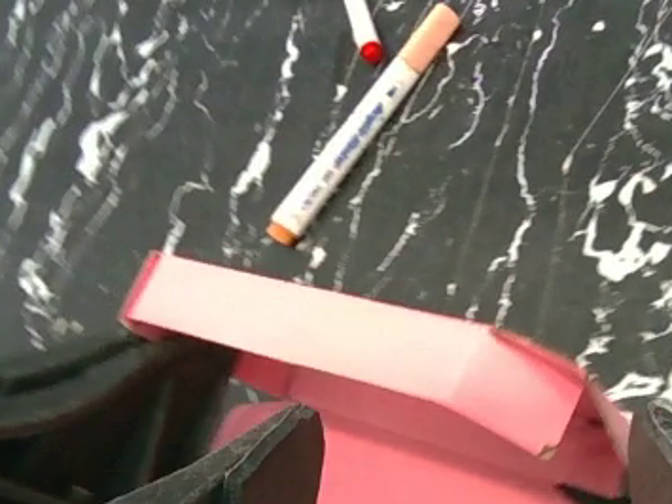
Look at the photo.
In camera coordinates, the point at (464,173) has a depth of 12.8 in.
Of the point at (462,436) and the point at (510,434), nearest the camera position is the point at (510,434).
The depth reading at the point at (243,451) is 4.7 in.
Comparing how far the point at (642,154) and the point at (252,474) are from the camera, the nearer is the point at (252,474).
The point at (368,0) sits 15.9 in from the camera.
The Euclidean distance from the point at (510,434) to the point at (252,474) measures 3.9 in.
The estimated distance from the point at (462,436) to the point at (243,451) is 6.7 in.
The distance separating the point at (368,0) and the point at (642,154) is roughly 6.8 in.
